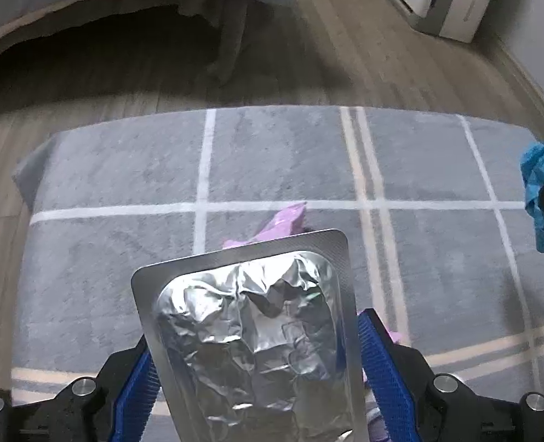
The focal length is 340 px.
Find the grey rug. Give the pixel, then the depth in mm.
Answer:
[101,266], 202 mm

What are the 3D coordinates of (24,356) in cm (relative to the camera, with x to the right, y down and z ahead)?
(-16.4, 8.8, 16.5)

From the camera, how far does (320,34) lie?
30.31 inches

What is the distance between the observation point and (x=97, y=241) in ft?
0.691

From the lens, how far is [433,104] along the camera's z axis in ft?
2.190

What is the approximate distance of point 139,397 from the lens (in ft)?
0.253

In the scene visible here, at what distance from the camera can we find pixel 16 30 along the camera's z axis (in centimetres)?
48.2

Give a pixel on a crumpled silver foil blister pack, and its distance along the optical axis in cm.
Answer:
(255, 365), 9.3 cm

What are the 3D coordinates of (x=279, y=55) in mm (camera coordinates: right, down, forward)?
(18, -378, 701)

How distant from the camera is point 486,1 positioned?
28.43 inches

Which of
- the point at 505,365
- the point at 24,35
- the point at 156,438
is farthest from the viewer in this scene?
the point at 24,35

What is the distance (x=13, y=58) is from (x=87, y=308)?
972 millimetres

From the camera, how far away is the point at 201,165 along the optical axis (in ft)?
0.810

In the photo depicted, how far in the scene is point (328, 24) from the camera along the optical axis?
80.4 centimetres

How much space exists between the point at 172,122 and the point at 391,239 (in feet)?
0.646

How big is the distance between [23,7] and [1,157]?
0.315m

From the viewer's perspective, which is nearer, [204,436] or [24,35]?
[204,436]

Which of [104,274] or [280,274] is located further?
[104,274]

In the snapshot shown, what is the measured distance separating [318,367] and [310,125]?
21.9 centimetres
